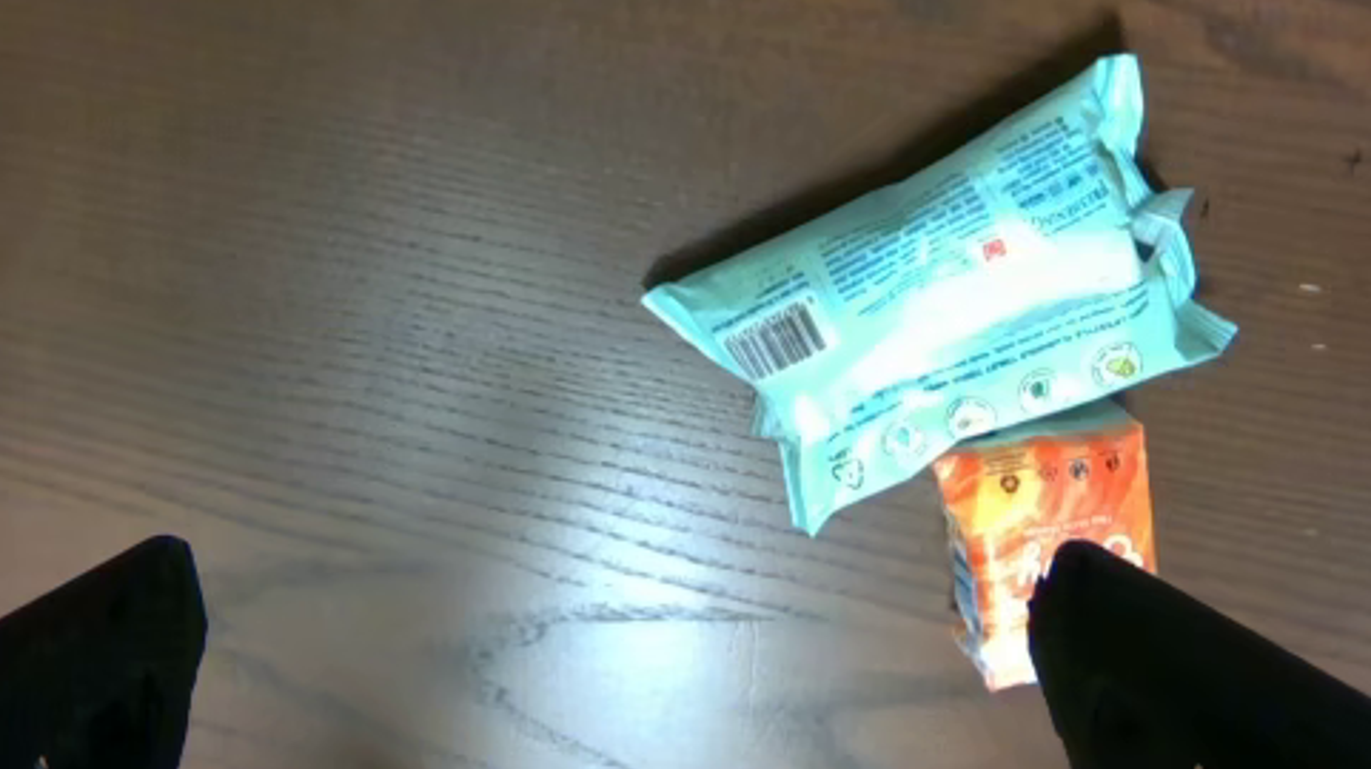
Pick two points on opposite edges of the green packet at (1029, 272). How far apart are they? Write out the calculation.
Real size ~ 12.2 cm
Opposite edges: (756, 413), (1187, 192)
Size in the image = sqrt((1187 - 756)**2 + (413 - 192)**2) = 484 px
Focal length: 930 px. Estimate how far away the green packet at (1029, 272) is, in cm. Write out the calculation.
Depth = focal length * real size / size in the image = 930 * 12.2 / 484 = 23.4 cm
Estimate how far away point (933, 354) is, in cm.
23.4
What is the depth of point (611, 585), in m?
0.28
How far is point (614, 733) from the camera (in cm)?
30.0
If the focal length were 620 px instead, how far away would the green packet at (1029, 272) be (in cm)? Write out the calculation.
Depth = focal length * real size / size in the image = 620 * 12.2 / 484 = 15.6 cm
